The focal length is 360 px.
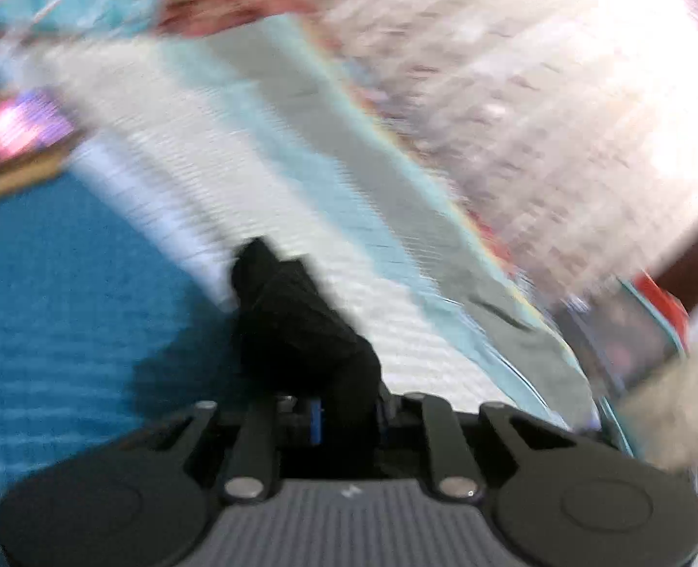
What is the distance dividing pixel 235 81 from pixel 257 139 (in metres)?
0.11

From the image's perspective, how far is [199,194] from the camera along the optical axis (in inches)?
11.22

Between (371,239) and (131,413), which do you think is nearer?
(131,413)

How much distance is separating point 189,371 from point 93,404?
0.192ft

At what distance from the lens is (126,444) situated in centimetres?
6.7

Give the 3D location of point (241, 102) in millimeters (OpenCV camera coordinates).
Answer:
(-139, -237, 416)

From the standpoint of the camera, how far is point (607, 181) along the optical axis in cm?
113.2

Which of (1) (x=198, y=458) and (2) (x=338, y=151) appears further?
(2) (x=338, y=151)

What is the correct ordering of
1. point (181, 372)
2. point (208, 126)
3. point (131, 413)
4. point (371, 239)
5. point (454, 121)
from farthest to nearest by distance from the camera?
point (454, 121) > point (371, 239) > point (208, 126) > point (181, 372) > point (131, 413)

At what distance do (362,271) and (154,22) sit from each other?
0.47m

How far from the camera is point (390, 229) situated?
50.7 cm

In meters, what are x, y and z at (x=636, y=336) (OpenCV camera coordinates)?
(1.081, 0.191, 1.034)

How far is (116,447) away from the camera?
63mm

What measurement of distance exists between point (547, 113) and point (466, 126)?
31.9 cm

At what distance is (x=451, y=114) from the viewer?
3.440ft

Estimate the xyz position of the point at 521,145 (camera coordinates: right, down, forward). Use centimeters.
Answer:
(60.2, -48.9, 110.3)

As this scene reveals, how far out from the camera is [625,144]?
1042 mm

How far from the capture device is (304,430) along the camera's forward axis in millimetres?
94

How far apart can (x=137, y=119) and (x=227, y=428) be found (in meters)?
0.32

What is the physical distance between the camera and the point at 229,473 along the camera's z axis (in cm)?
6.1

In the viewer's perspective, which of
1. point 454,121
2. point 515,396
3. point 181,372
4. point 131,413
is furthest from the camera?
point 454,121

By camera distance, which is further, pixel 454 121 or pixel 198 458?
pixel 454 121

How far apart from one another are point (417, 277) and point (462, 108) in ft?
2.69
